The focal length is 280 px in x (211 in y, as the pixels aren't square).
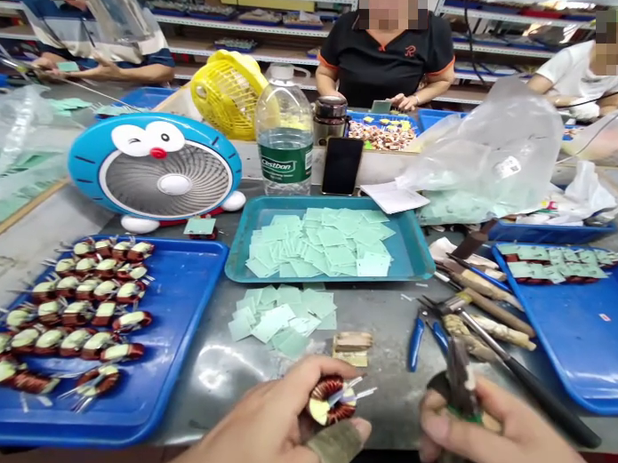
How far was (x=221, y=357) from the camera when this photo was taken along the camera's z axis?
0.39 meters

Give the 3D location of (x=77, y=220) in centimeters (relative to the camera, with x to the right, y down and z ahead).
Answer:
(-38.2, -2.5, 49.5)

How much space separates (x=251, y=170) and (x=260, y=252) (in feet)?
0.96

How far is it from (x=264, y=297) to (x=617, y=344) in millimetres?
560

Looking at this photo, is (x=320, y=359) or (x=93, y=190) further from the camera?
(x=93, y=190)

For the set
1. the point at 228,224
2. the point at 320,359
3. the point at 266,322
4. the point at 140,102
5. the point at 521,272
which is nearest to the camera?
the point at 320,359

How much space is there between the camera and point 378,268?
47.3cm

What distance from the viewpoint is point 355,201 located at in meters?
0.59

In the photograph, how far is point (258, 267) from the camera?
1.590ft

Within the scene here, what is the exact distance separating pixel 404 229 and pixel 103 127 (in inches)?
20.17

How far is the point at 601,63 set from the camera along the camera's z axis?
85.0 cm

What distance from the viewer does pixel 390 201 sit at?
548 millimetres

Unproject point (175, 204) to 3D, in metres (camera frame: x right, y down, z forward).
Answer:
(-0.225, -0.063, 0.496)

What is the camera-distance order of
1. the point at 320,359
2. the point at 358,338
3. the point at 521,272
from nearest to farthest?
the point at 320,359 < the point at 358,338 < the point at 521,272

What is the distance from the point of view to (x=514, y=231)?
52.6 cm

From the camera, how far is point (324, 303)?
44.3 centimetres

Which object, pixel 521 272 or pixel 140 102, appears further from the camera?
pixel 140 102

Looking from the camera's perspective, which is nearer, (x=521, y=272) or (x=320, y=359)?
(x=320, y=359)

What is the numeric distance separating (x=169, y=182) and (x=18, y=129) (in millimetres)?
234

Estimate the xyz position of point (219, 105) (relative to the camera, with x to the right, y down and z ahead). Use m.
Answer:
(-0.191, -0.365, 0.617)

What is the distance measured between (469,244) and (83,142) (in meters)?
0.61

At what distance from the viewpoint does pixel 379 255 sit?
493 millimetres

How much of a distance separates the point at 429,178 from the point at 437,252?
184 mm
